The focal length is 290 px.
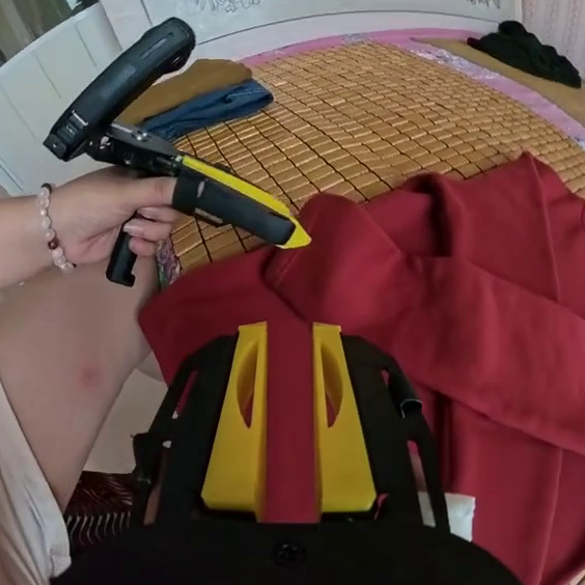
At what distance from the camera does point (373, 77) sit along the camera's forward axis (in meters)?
0.584

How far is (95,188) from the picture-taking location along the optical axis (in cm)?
17.7

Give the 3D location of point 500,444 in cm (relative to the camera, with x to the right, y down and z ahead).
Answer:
(17.6, 12.2, 18.4)

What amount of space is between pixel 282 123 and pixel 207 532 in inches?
22.00

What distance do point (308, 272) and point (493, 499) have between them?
0.261 m

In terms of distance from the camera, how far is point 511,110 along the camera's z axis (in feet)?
1.576

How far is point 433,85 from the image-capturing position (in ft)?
1.788

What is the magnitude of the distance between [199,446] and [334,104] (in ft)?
2.018

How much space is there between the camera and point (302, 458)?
0.686 ft

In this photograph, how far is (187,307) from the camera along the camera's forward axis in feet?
0.962

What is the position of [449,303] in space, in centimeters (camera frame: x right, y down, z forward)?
(14.1, 0.7, 23.9)

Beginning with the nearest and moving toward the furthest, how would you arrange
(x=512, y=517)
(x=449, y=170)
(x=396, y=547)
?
(x=396, y=547)
(x=512, y=517)
(x=449, y=170)

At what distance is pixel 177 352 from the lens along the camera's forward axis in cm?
27.1

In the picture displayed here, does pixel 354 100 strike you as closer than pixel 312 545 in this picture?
No

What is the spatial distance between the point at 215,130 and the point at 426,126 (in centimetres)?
38.6

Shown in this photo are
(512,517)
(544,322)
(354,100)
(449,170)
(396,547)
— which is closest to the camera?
(396,547)

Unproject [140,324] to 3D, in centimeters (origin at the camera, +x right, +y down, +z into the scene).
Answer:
(-16.8, 3.2, 29.4)

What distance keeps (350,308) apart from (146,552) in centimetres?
23.4

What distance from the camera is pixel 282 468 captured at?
20.7 centimetres

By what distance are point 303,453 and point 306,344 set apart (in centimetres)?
9.5

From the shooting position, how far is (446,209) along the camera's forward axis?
29.7cm

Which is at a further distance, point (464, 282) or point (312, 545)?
point (464, 282)

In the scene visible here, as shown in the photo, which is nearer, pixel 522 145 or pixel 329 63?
pixel 522 145
